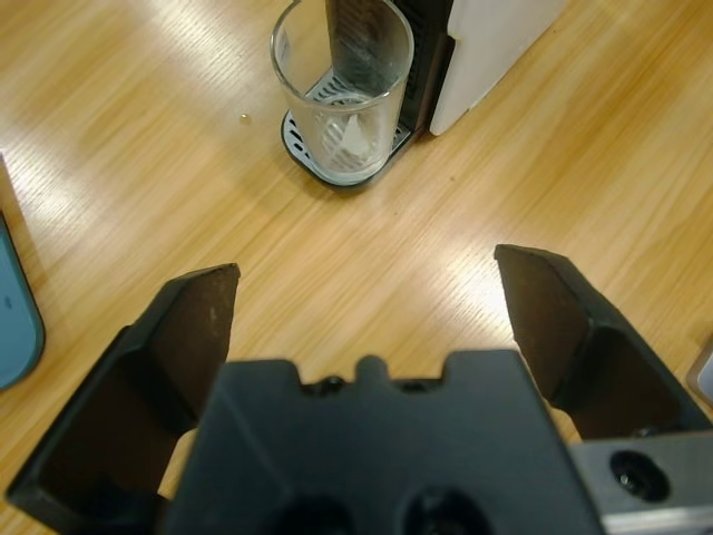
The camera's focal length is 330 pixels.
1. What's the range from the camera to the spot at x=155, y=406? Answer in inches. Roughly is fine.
That's 3 in.
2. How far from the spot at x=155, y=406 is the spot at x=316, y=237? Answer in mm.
roughly 197 mm
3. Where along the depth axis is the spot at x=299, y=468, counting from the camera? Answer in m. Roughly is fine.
0.04 m from the camera.
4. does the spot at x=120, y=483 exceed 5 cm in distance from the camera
Yes
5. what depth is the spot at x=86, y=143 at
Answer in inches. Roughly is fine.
Looks like 11 in.
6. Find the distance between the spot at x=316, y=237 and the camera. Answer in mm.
Roughly 265 mm.
